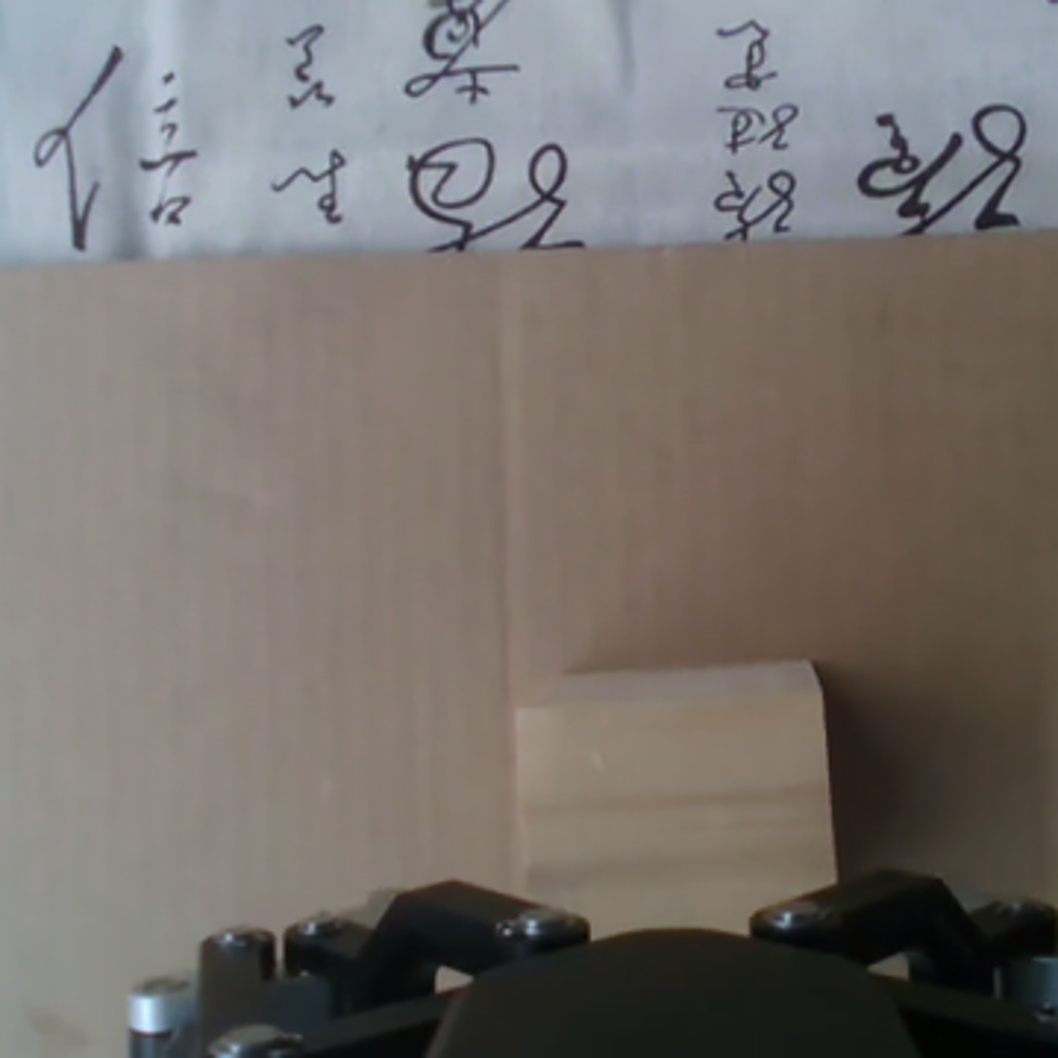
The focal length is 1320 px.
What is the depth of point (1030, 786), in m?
0.308
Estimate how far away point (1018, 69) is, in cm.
31.2
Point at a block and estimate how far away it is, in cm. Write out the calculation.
Pixel: (668, 759)
Edges: (521, 811), (826, 792)
Apparent size = √((826 - 521)² + (811 - 792)²) = 306 px
True size ≈ 5.8 cm
Distance = focal length · true size / apparent size = 1320 · 5.8 / 306 = 25.0 cm
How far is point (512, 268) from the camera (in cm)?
32.0
